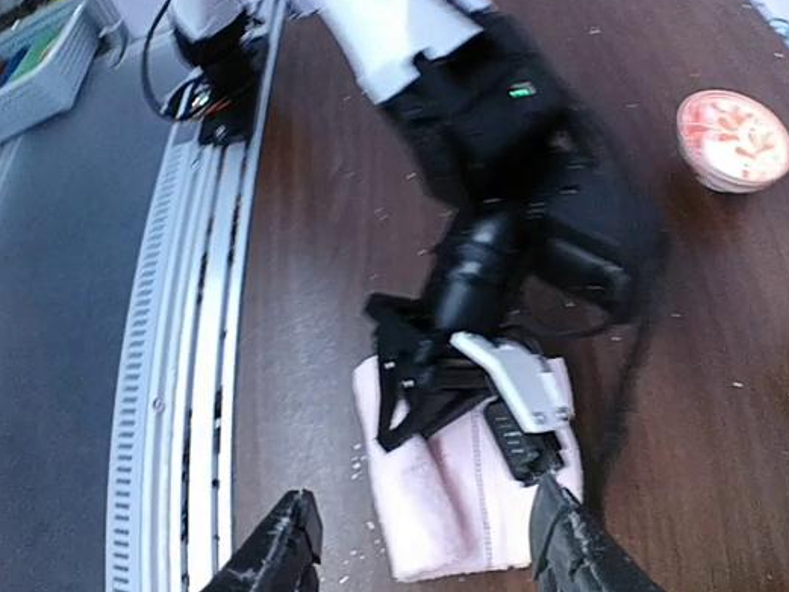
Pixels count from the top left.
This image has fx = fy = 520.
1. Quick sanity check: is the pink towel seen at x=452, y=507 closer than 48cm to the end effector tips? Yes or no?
Yes.
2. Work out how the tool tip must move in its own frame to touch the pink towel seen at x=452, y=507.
2.1cm to the right, then 20.4cm down, then 15.3cm forward.
